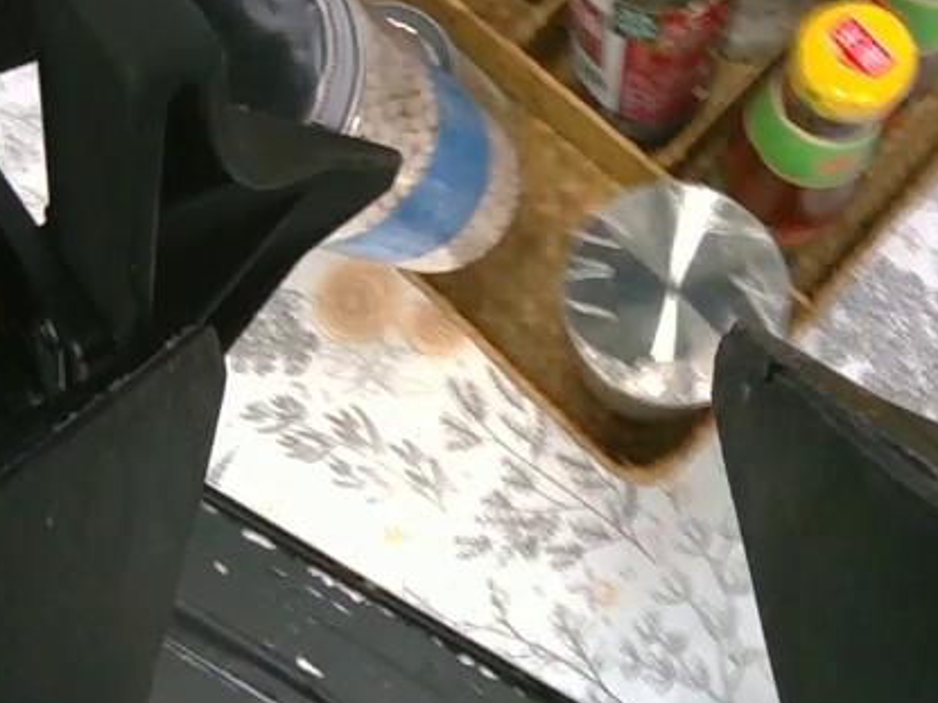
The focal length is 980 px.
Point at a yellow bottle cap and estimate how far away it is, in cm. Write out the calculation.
Location: (853, 64)
Opposite edges: (793, 50), (913, 74)
Size in pixels = √((913 − 793)² + (74 − 50)²) = 122 px
True size ≈ 3.3 cm
Depth = focal length × true size ÷ size in pixels = 980 × 3.3 ÷ 122 = 26.5 cm
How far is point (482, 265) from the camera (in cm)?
46.5
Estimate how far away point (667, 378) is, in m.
0.293
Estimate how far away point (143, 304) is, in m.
0.124
